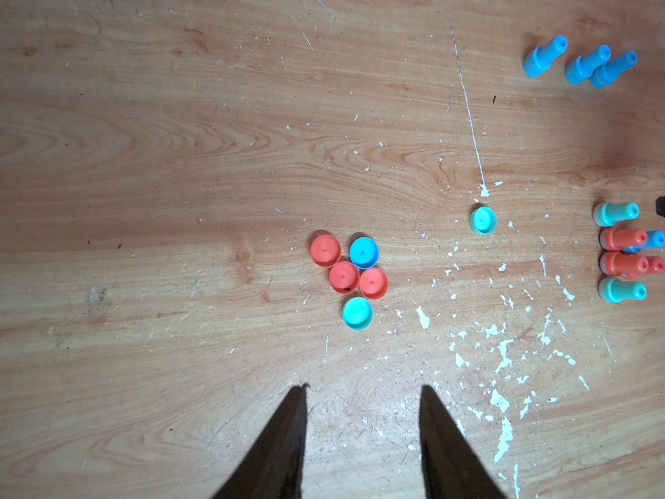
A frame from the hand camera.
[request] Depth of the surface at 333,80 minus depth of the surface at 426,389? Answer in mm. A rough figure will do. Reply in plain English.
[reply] About 168 millimeters.
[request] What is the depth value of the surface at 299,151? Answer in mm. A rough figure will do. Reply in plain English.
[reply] Around 251 millimeters.
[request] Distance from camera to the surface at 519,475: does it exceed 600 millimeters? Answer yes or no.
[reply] No
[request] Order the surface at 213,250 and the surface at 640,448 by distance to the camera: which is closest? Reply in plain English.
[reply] The surface at 213,250 is nearer.
